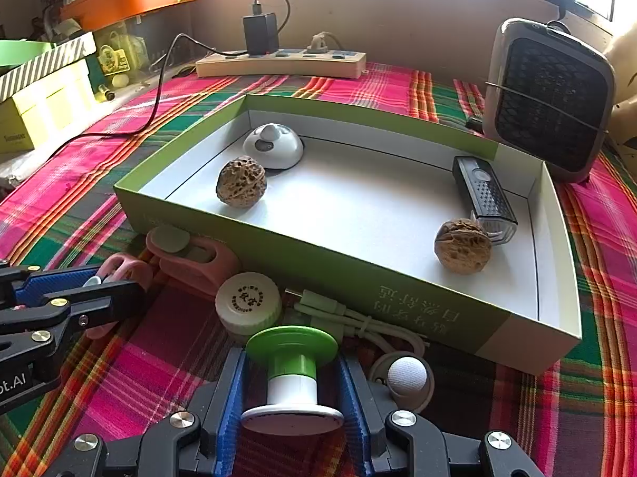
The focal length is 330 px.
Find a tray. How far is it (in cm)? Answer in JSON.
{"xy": [317, 260], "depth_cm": 12.3}
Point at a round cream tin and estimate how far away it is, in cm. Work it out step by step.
Position in the image: (247, 304)
Edges: (219, 319), (278, 287)
Size in the image = √((278 − 219)² + (319 − 287)²) = 67 px
Physical size ≈ 2.7 cm
Distance from the camera = focal length × physical size ÷ size in the image = 330 × 2.7 ÷ 67 = 13.3 cm
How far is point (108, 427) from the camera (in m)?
0.112
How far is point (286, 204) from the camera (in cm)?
19.0
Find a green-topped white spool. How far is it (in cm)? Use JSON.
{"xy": [293, 376], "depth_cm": 10.1}
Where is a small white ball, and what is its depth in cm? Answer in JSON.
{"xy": [407, 376], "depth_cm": 9.1}
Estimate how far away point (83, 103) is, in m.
0.396
